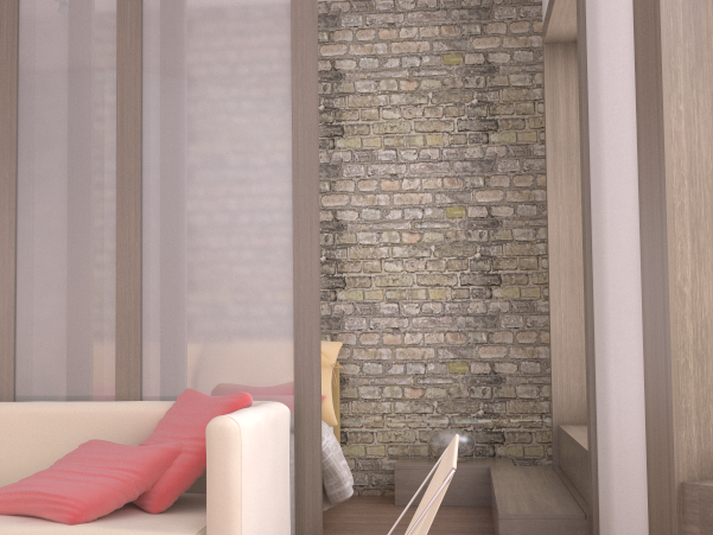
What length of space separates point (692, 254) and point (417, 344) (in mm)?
3226

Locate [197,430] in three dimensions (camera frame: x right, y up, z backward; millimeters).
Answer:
(-515, -527, -3390)

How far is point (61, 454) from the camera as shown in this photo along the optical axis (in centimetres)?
379

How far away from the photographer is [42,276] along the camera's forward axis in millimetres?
4167

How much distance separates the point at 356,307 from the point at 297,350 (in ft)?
9.37

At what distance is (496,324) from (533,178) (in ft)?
3.16

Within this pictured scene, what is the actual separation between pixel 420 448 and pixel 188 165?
3.23 meters

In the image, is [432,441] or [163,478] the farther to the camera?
[432,441]

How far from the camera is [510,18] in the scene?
6856 millimetres

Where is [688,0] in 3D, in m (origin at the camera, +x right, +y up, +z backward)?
(1.17, 0.94, -3.76)

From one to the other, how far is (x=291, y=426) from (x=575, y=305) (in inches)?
109

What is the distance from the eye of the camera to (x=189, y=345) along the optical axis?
13.2 feet

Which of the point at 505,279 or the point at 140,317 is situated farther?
the point at 505,279

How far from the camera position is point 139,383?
4031 millimetres

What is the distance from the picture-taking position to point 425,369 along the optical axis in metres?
6.75

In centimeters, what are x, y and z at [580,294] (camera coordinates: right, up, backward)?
(132, -16, -625)

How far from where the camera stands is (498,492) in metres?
5.06

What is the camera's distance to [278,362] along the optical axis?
157 inches

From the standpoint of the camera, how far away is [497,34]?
6856mm

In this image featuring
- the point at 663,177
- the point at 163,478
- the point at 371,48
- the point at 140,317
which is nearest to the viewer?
the point at 163,478

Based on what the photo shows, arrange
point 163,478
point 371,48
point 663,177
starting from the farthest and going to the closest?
point 371,48 → point 663,177 → point 163,478

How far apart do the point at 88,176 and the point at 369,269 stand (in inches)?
115

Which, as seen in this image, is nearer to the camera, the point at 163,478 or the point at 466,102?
the point at 163,478
